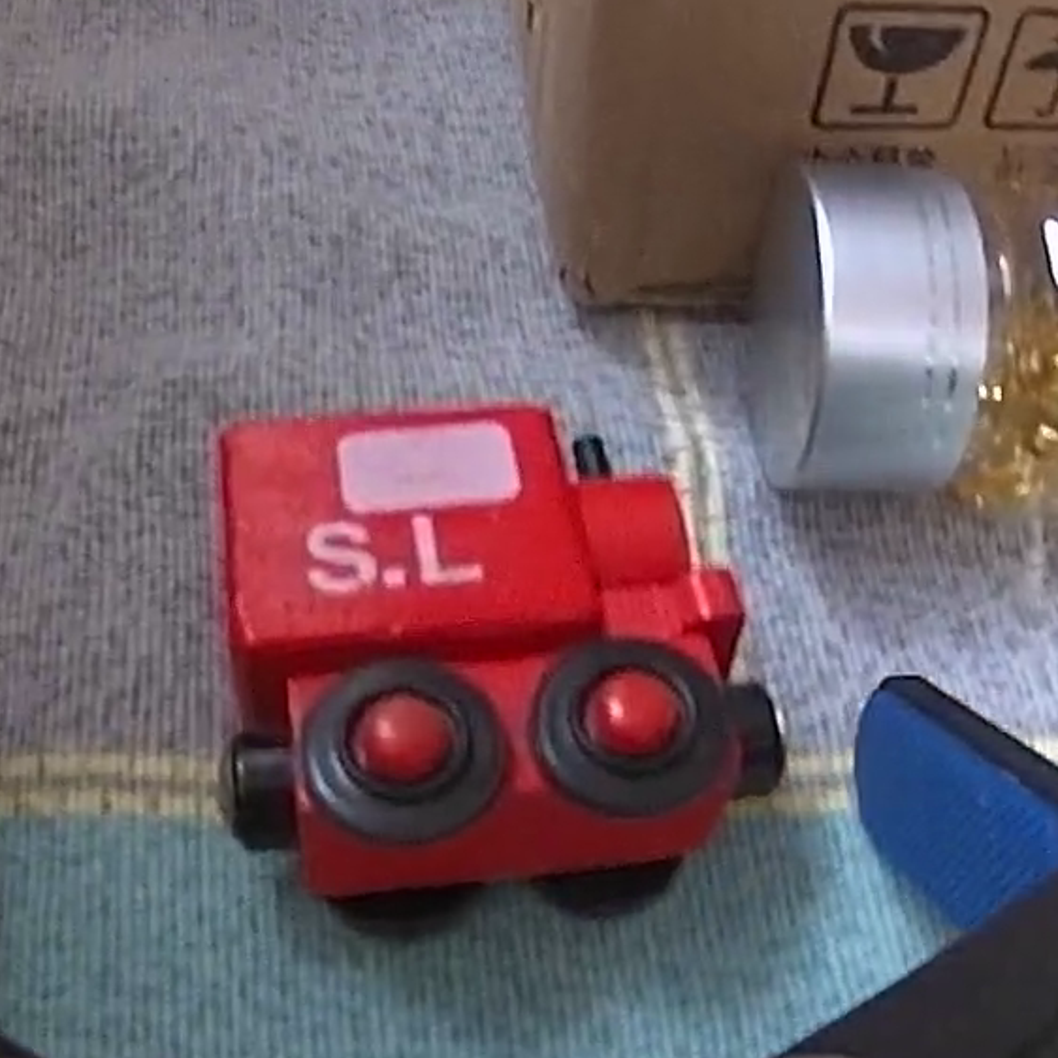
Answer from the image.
<question>how wide is the red toy train, more than 100 mm?</question>
<answer>No</answer>
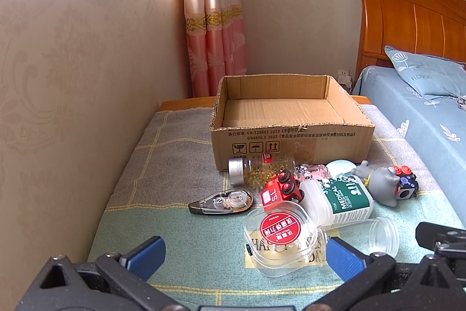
<question>how wide is the red label seen at [279, 227], more than 20 mm?</question>
<answer>Yes</answer>
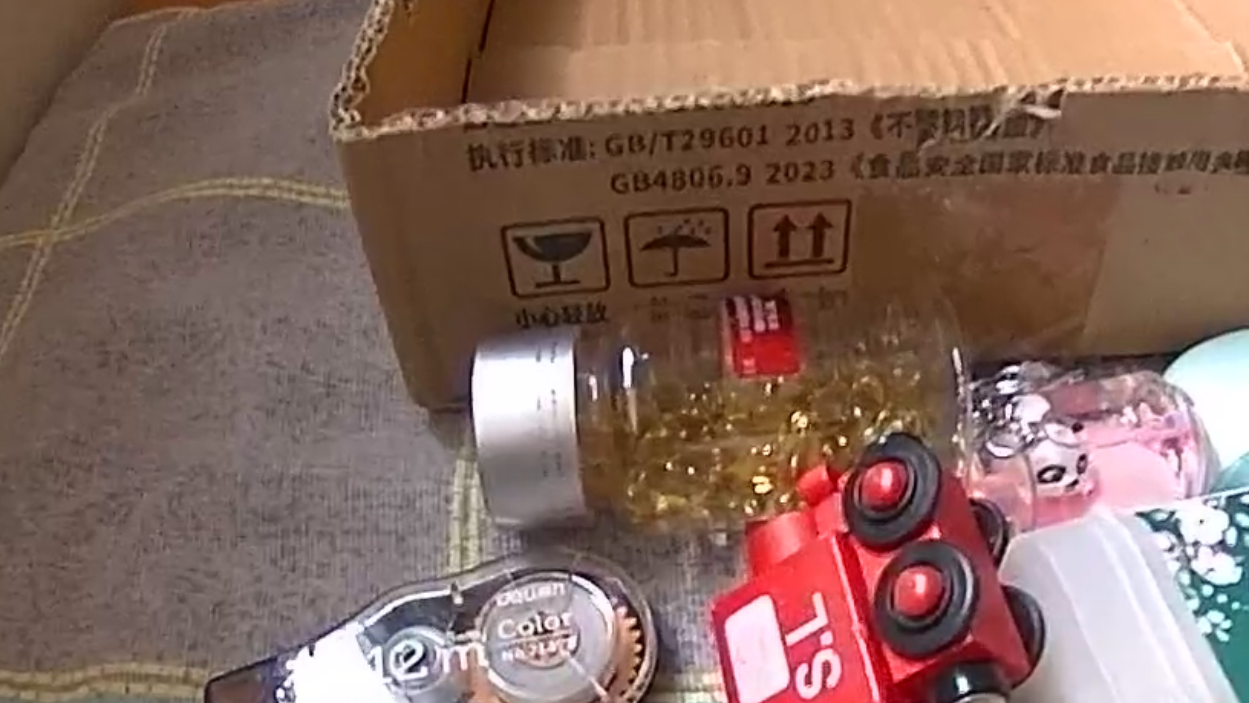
<question>how wide is the silver cap seen at [527, 440], more than 40 mm?</question>
<answer>No</answer>
